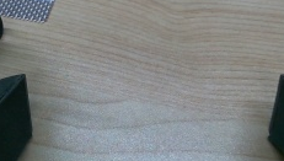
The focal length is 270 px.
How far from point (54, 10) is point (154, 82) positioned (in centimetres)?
5.9

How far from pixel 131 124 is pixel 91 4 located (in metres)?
0.061

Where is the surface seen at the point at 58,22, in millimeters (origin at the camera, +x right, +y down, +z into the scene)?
(-39, -27, 120)

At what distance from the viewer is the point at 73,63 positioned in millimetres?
112

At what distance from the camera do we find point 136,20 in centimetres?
12.3

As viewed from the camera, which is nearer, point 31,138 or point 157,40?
point 31,138

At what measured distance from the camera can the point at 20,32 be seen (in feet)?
0.383

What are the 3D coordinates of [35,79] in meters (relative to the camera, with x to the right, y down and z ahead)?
(-0.044, -0.001, 0.108)

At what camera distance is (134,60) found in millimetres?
114

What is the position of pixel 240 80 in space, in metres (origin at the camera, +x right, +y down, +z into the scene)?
(0.041, 0.000, 0.113)

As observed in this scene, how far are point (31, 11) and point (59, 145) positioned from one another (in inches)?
2.57

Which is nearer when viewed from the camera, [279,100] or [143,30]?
[279,100]

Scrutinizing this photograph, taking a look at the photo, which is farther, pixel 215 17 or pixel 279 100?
pixel 215 17

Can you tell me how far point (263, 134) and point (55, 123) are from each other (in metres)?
0.079

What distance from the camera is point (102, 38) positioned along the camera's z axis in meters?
0.118

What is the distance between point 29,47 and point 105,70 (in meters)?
0.036

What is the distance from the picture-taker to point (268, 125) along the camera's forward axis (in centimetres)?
10.5

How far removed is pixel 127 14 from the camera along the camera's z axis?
124mm

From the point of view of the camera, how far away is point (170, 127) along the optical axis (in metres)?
0.103

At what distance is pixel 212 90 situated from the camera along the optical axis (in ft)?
0.362

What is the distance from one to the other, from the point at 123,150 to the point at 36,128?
0.034m
